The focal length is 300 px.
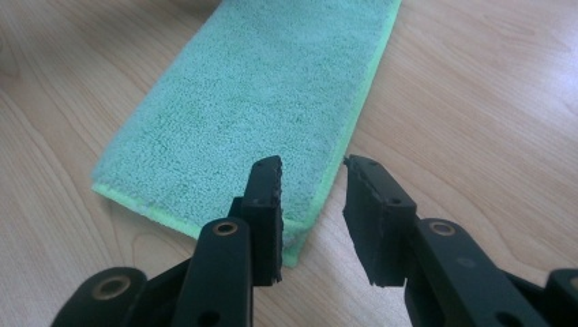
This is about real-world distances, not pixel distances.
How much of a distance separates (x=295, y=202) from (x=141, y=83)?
0.465ft

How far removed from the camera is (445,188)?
161 mm

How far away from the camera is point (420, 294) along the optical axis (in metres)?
0.067

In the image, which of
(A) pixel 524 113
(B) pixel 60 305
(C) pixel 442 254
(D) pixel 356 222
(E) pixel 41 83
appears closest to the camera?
(C) pixel 442 254

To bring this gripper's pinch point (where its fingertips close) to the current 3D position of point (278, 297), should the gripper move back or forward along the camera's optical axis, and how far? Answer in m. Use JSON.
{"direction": "forward", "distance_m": 0.026}

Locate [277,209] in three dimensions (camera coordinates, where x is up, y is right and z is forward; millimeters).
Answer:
(-12, -3, 75)

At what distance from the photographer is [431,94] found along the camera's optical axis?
19.2cm

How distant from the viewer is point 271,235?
0.074 meters

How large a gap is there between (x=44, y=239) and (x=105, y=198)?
36mm

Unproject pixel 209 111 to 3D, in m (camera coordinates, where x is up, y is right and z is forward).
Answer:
(0.033, -0.050, 0.188)

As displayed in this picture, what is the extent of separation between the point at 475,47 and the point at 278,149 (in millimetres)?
164

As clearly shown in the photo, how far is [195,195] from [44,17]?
0.233 metres

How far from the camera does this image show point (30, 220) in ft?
0.539

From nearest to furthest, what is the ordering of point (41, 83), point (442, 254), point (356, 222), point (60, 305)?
point (442, 254)
point (356, 222)
point (60, 305)
point (41, 83)

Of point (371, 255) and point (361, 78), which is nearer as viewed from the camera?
point (371, 255)

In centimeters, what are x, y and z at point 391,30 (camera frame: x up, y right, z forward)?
(10.0, 7.8, 22.3)

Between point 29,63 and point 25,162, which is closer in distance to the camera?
point 25,162

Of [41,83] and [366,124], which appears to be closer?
[366,124]

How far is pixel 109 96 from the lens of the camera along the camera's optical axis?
0.205 meters

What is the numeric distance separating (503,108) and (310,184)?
13.3 cm

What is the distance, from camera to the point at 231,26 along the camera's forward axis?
221 millimetres

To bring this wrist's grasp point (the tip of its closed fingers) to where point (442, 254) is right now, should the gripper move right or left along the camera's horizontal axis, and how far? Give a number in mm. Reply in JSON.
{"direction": "right", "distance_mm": 23}

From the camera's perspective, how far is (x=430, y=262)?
2.42 inches

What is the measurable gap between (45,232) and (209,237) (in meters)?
0.149

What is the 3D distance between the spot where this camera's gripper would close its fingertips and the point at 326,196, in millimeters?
50

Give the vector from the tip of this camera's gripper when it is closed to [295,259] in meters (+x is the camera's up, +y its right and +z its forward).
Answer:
(-0.041, -0.006, 0.033)

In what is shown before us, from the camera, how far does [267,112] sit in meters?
0.186
